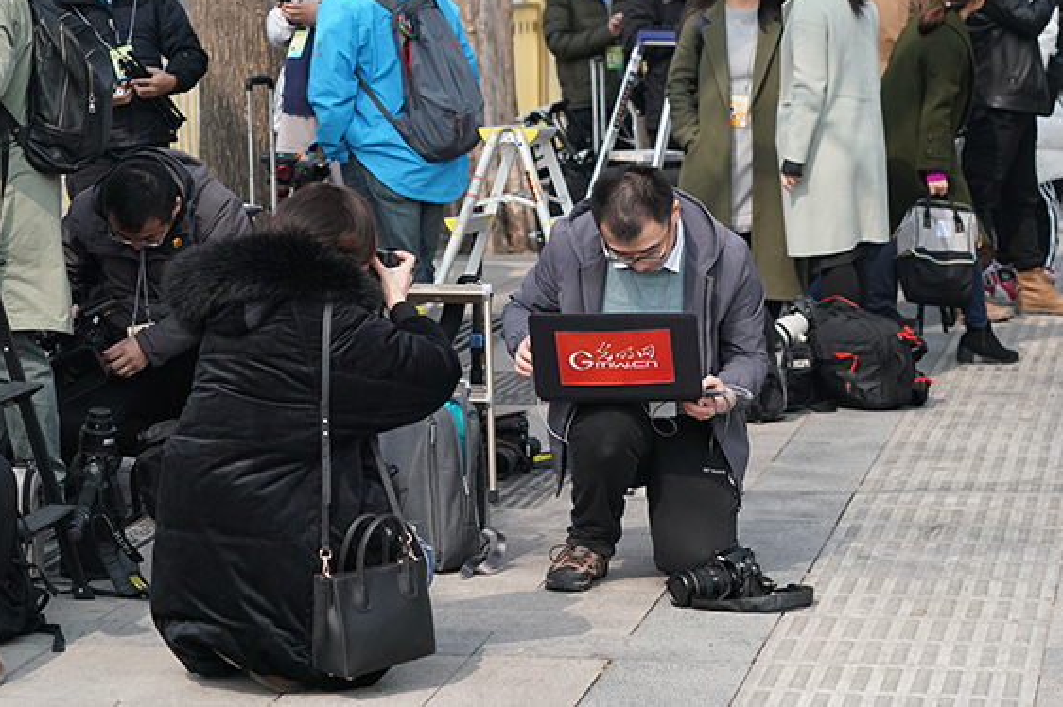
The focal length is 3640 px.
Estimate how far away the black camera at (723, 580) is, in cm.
974.2
